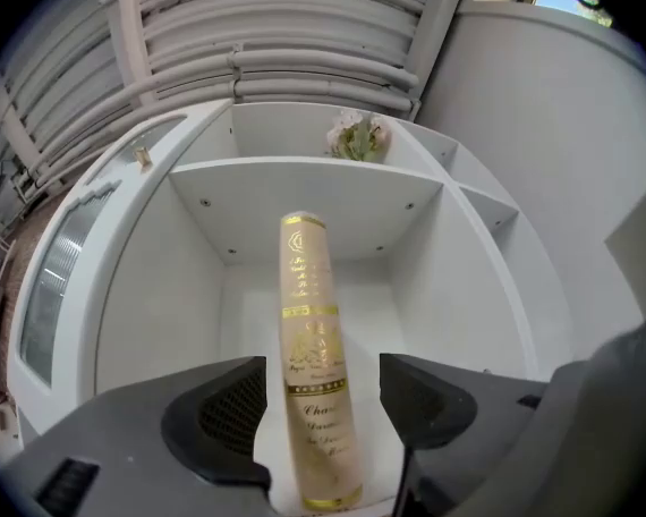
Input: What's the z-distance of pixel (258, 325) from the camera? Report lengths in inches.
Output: approx. 12.5 inches
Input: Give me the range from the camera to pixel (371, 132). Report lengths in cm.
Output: approx. 35.8 centimeters
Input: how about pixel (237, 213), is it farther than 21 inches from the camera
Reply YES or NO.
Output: NO
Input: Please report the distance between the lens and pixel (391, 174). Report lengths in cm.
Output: approx. 21.8 centimeters
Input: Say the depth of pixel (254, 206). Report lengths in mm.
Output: approx. 243 millimeters
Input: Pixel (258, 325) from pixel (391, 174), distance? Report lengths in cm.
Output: approx. 35.4 centimeters
